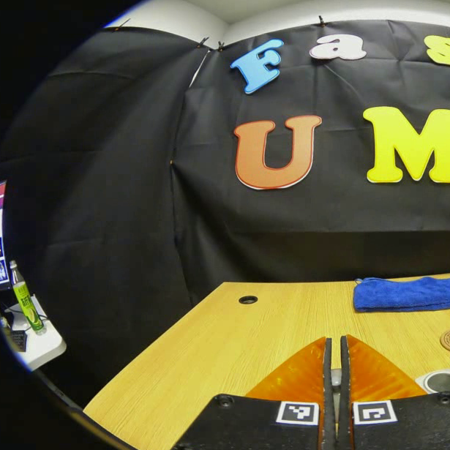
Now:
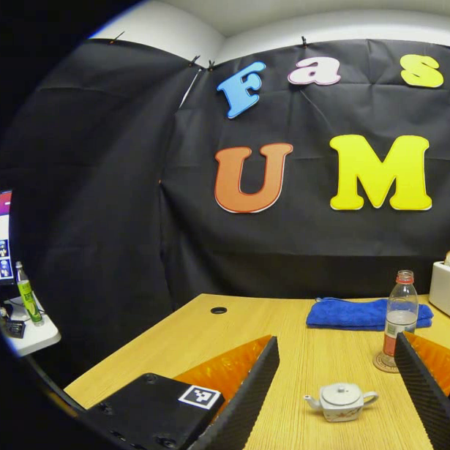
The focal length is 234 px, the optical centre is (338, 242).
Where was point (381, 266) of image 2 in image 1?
[421, 242]
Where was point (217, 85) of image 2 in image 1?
[230, 63]
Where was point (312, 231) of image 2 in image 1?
[350, 206]
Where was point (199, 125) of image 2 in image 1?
[212, 103]
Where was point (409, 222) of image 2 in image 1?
[448, 195]
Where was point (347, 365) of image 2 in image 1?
[415, 349]
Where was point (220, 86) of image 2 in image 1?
[234, 64]
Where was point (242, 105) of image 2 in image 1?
[261, 80]
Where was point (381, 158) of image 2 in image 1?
[418, 130]
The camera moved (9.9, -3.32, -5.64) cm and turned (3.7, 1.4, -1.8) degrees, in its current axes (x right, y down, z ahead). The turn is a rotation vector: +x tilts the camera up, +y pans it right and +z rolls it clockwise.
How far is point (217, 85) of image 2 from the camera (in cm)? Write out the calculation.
Match in image 1: (230, 63)
Lens distortion: too large to triangulate
Depth by eye ~ 71.6 cm
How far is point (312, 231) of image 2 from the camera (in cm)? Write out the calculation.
Match in image 1: (350, 206)
Lens distortion: too large to triangulate
Depth by eye ~ 71.9 cm
